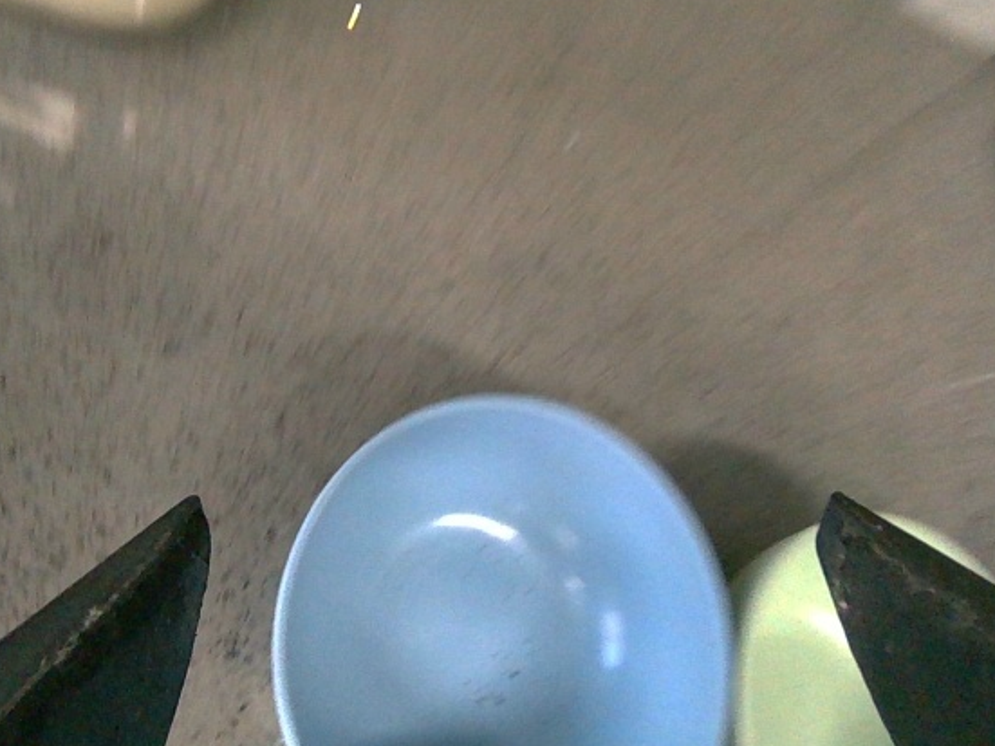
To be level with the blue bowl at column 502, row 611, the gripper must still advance 8.8 cm.
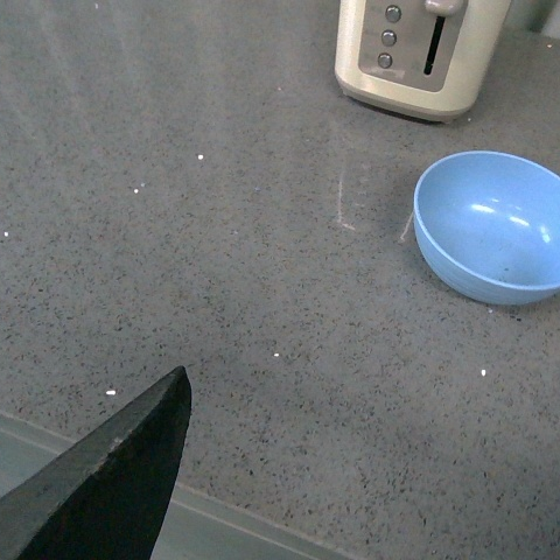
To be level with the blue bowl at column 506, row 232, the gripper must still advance 27.3 cm.
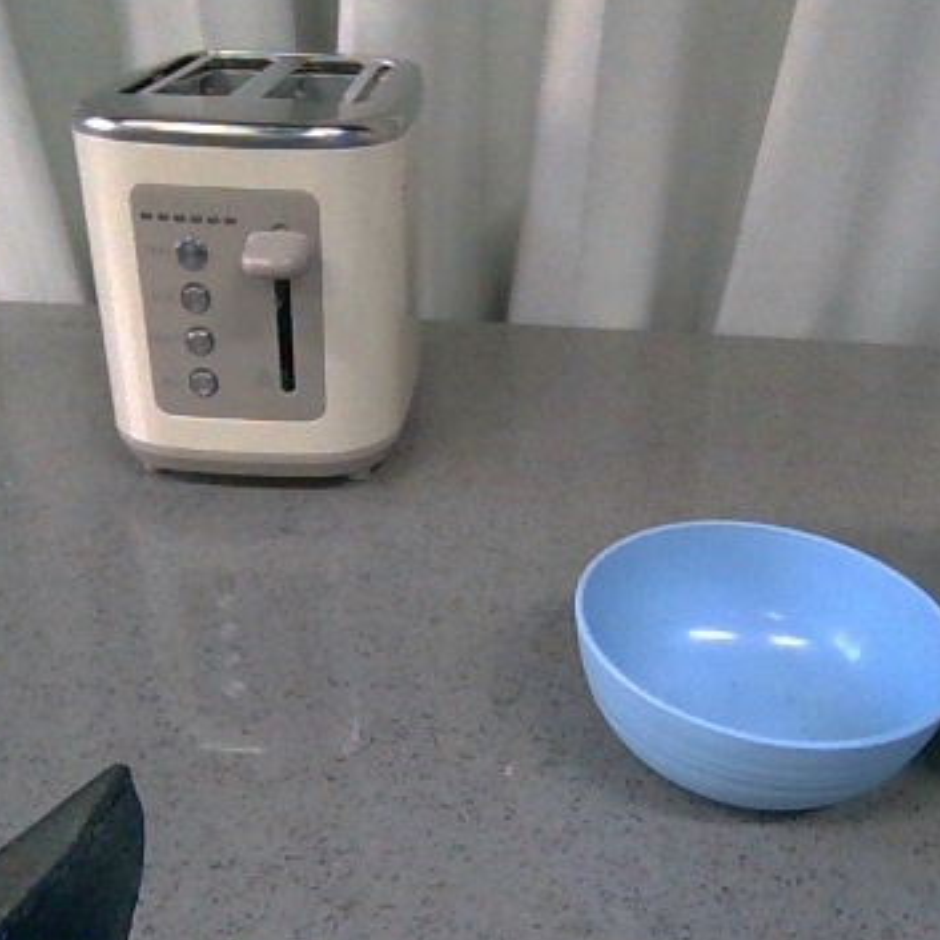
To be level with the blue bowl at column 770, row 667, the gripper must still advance 26.2 cm.
